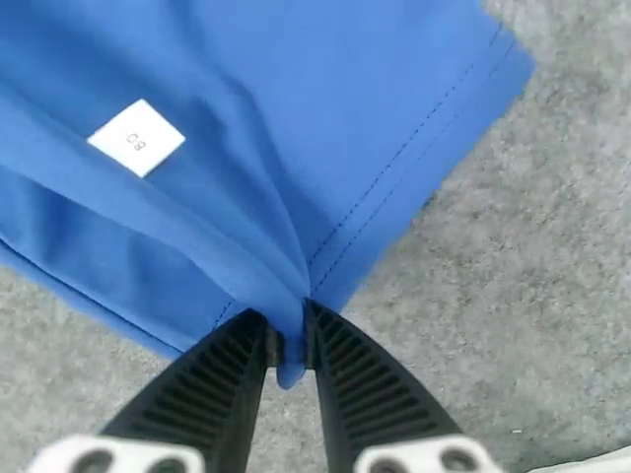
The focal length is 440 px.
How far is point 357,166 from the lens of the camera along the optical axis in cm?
14.5

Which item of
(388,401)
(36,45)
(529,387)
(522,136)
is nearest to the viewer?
(388,401)

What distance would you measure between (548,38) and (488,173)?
0.048m

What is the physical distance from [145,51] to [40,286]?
86 mm

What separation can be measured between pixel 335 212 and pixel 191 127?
52mm

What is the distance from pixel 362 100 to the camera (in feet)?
0.462

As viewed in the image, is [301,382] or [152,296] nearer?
[152,296]

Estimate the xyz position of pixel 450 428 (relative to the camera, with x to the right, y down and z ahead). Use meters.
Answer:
(0.023, 0.035, 0.082)

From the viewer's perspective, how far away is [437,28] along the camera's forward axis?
137 mm

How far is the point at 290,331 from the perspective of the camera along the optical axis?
12.9cm

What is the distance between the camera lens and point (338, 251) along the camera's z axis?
15.1 centimetres

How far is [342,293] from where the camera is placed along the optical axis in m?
0.158

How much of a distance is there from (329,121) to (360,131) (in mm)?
10

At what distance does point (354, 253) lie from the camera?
0.152 metres

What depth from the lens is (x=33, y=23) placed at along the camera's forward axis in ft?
0.412

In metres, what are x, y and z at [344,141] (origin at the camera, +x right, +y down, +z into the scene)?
(0.006, -0.031, 0.143)

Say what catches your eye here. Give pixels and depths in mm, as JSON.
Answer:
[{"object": "small white tag", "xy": [136, 138], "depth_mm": 133}]

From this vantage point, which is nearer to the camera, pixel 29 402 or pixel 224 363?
pixel 224 363
